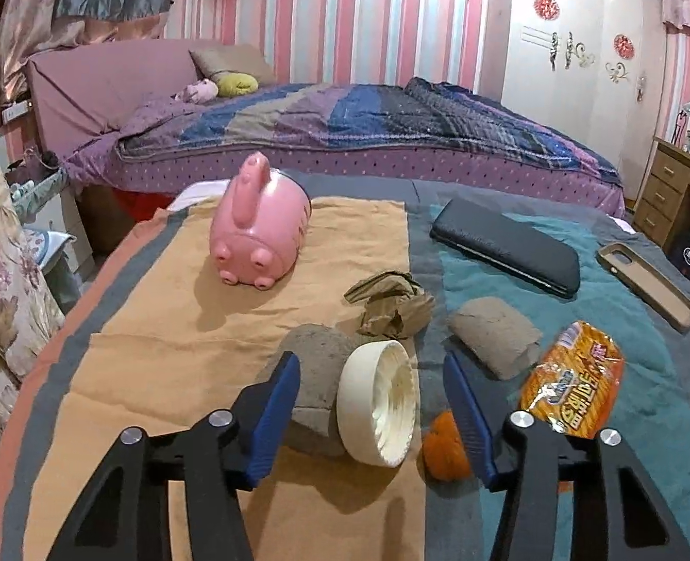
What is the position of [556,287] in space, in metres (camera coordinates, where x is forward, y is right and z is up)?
(0.236, 0.185, -0.007)

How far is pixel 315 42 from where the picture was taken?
2.086 m

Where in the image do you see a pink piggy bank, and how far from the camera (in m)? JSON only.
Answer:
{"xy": [259, 236], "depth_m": 0.210}

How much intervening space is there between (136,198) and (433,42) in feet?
7.975

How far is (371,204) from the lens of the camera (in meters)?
0.324

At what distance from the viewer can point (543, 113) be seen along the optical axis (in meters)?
1.688

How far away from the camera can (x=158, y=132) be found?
850 millimetres

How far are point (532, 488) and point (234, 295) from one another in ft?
0.725

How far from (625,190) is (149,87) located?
3541mm

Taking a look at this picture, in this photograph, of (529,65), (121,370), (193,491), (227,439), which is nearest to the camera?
(193,491)

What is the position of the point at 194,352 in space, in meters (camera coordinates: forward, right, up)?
(0.182, -0.096, -0.045)

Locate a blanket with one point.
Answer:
(679, 415)

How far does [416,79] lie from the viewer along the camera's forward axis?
214.8 centimetres

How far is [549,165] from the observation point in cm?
71.7

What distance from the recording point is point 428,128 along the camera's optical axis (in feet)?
2.546

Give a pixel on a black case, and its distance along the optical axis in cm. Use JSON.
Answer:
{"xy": [507, 252], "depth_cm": 25.9}

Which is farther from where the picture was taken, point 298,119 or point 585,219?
point 298,119

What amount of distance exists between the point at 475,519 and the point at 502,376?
0.089 metres

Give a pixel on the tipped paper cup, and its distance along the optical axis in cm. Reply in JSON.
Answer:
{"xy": [350, 395], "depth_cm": 12.1}

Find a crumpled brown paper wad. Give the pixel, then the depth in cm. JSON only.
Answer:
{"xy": [393, 303], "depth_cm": 19.5}

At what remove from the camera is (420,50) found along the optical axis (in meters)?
2.048

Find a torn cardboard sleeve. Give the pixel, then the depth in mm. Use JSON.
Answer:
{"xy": [497, 338], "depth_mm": 176}

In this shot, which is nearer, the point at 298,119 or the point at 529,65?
the point at 298,119
